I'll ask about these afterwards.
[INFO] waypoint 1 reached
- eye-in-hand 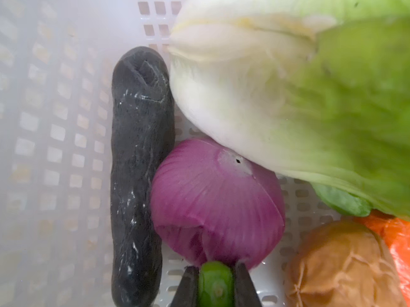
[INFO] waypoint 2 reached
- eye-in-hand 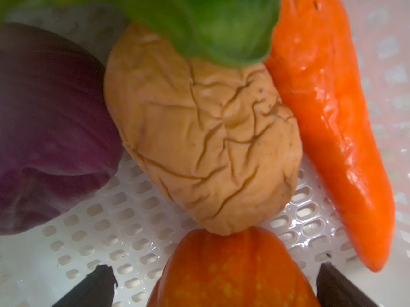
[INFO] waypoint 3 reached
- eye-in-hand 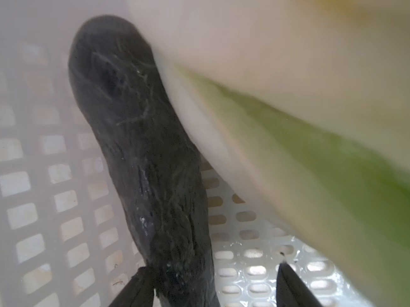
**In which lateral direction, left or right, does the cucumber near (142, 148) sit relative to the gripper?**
Left

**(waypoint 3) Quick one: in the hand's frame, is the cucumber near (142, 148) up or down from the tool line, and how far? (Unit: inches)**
Up: 2 inches

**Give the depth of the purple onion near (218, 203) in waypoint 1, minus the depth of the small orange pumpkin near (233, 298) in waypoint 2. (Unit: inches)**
1 inch

